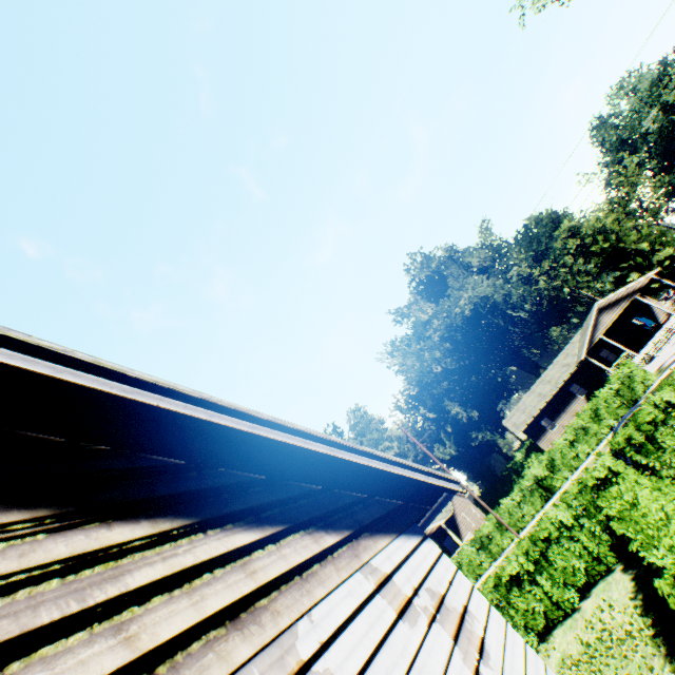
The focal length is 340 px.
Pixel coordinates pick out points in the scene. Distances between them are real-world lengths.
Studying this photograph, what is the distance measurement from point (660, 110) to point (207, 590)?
143ft

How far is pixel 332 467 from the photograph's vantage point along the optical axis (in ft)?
12.6

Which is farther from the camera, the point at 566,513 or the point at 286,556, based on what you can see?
the point at 566,513

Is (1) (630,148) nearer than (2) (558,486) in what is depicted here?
No

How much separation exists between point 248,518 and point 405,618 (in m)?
1.64

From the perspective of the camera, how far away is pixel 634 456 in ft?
35.1

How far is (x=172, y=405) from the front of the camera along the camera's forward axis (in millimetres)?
2465

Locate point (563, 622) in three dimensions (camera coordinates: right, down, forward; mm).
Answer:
(7138, 9001, 10648)

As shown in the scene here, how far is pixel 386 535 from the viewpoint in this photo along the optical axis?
3.90 meters

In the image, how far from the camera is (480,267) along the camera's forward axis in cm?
6506

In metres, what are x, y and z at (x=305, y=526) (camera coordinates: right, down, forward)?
(-0.30, 1.74, 3.11)

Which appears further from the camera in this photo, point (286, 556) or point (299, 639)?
point (286, 556)

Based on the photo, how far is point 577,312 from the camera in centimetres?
7550

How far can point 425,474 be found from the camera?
16.2 ft

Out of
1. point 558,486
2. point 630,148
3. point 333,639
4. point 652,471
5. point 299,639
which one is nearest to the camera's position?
point 299,639

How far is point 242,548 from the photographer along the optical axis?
8.05ft

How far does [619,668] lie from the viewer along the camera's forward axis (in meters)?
7.22

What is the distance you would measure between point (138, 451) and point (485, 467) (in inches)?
2443

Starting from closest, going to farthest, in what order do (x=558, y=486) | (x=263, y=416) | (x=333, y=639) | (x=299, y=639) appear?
1. (x=299, y=639)
2. (x=333, y=639)
3. (x=263, y=416)
4. (x=558, y=486)

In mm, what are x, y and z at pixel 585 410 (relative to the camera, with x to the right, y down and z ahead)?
(18663, 5508, 25359)

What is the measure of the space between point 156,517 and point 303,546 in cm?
126

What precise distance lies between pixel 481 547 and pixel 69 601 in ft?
104

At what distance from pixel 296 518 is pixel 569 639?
11.9m
